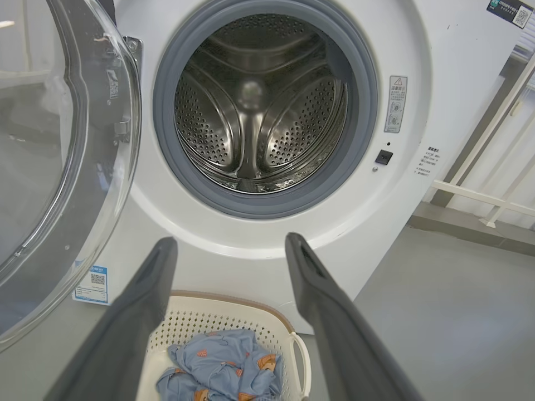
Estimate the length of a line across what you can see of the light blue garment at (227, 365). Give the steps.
Real size ≈ 18.0 cm
Endpoints: (176, 365), (281, 365)
Size in pixels = 281 - 176 = 105 px
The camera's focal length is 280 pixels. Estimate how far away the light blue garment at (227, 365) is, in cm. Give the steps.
Distance from the camera = focal length * real size / size in pixels = 280 * 18.0 / 105 = 48.0 cm
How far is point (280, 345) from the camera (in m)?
0.490
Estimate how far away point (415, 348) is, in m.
0.683
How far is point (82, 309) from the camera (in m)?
0.552
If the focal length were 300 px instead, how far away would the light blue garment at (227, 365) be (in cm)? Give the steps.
Distance from the camera = focal length * real size / size in pixels = 300 * 18.0 / 105 = 51.4 cm
